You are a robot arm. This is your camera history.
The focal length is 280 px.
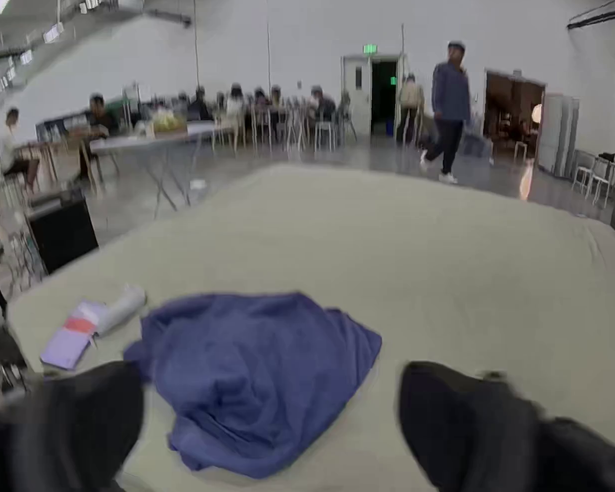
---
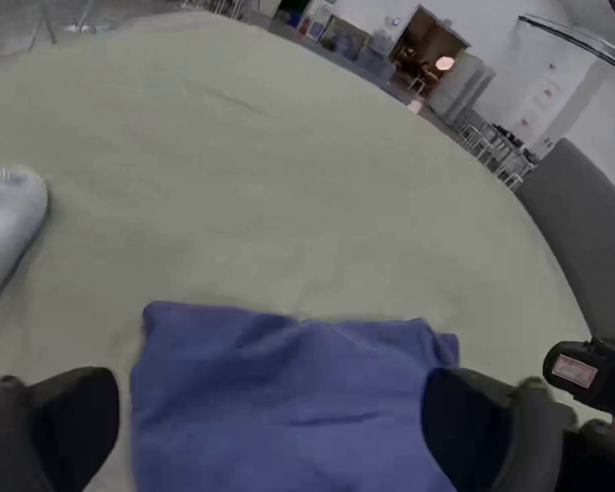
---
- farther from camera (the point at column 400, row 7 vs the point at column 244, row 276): The point at column 400, row 7
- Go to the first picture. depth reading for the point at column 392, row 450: 287 millimeters
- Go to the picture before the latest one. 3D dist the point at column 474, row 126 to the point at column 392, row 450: 7074 millimeters
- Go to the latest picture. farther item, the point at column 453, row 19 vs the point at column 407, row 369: The point at column 453, row 19
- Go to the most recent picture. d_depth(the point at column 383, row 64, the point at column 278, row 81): 4686 millimeters
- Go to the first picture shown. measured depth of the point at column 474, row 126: 5495 millimeters
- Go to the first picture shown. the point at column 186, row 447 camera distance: 243 millimeters
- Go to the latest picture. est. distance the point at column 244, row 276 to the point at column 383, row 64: 6625 millimeters
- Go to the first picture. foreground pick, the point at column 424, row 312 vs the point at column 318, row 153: The point at column 424, row 312
